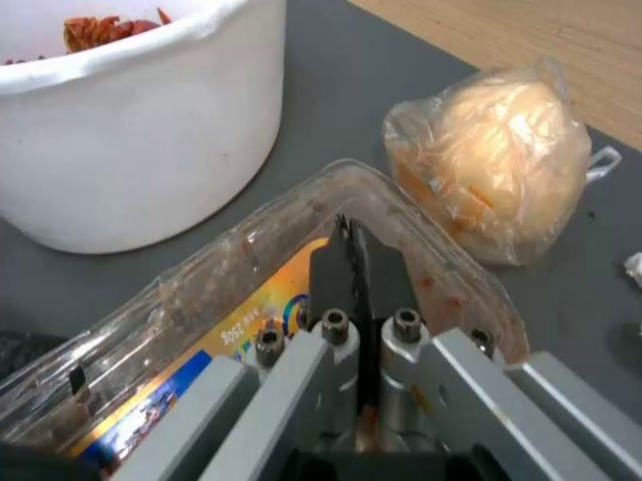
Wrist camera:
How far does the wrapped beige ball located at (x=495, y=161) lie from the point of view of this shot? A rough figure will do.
153 mm
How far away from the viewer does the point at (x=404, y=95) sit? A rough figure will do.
256 mm
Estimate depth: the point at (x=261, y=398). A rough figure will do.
67 mm
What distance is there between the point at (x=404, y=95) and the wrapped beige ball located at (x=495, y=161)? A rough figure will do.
118 mm
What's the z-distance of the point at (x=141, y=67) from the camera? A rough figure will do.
119 mm
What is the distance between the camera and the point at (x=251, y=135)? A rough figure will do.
190 mm
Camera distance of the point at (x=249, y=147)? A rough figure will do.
194 mm
